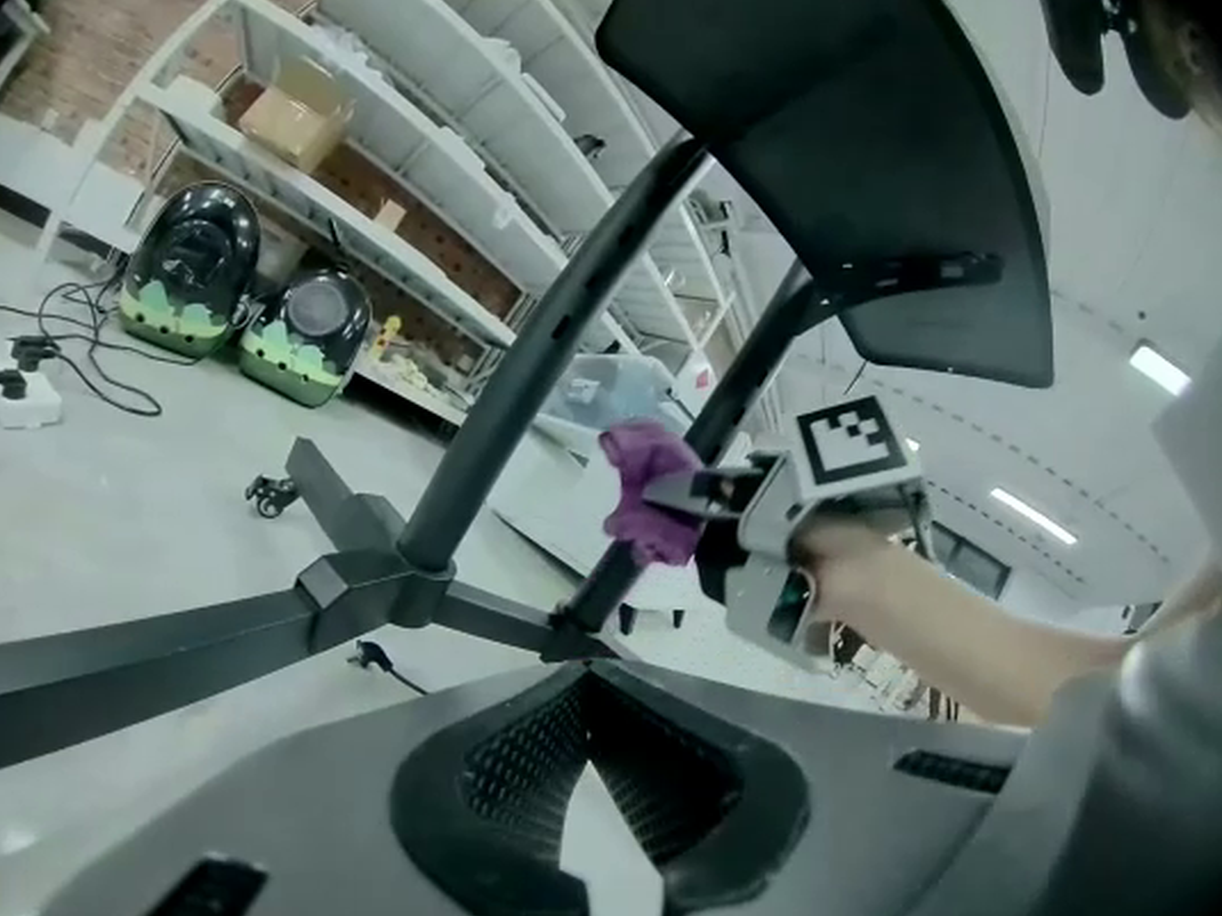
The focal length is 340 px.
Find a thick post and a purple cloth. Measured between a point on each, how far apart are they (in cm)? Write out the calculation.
Thick post: at (515, 394), depth ≈ 26.8 cm
Purple cloth: at (642, 451), depth ≈ 28.1 cm
Difference in the image plane ≈ 11.4 cm
Depth difference = 28.1 − 26.8 = 1.3 cm
Total distance = √(difference in the image plane² + depth difference²) = √(11.4² + 1.3²) = 11.5 cm
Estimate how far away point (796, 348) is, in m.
3.537
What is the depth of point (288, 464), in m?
0.390
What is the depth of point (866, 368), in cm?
296.2
